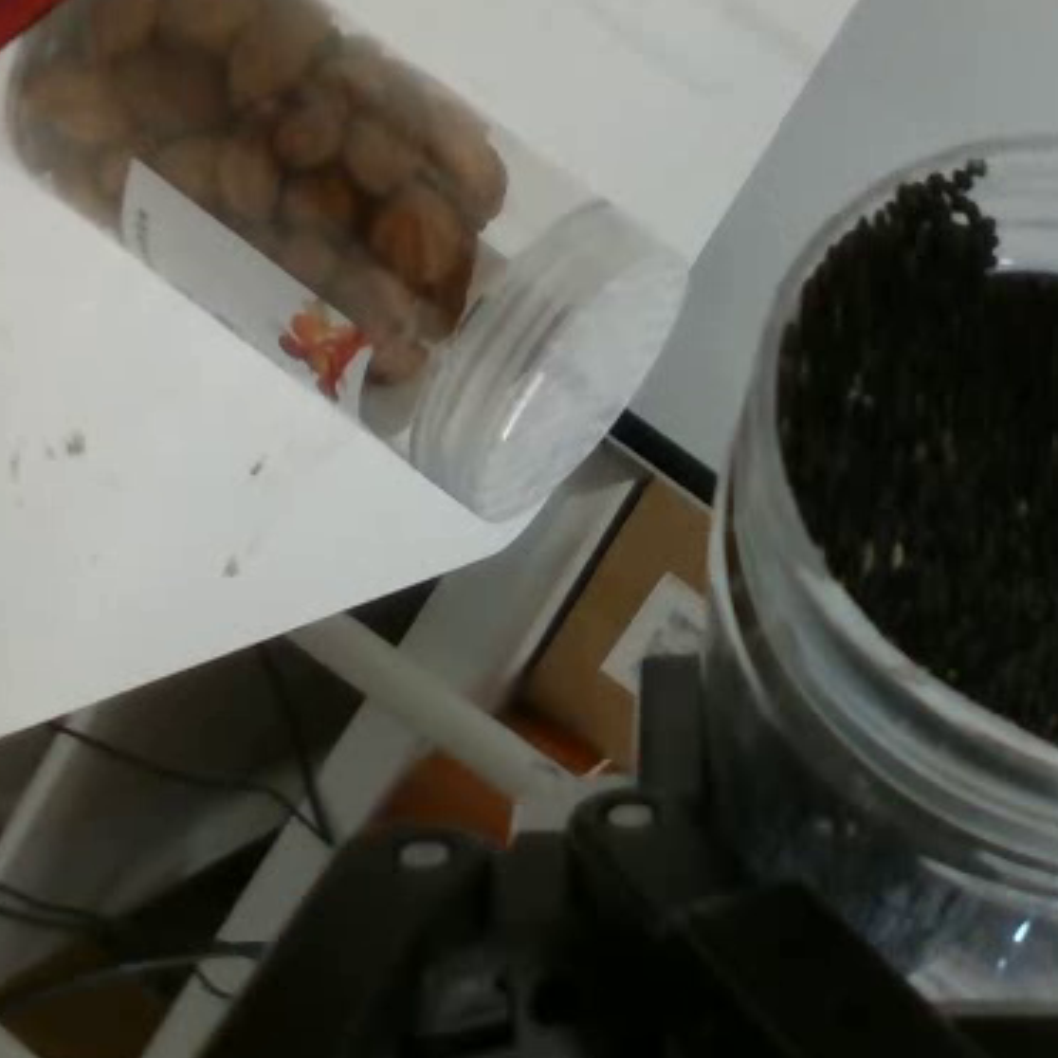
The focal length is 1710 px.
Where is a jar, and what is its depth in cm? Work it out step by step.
Pixel: (300, 177)
Endpoints: (242, 334), (431, 81)
Size in the image = √((431 - 242)² + (334 - 81)²) = 316 px
Physical size ≈ 6.0 cm
Distance from the camera = focal length · physical size / size in the image = 1710 · 6.0 / 316 = 32.5 cm
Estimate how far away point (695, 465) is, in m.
0.95
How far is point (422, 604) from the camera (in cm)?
130.1
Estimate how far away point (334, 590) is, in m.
0.65
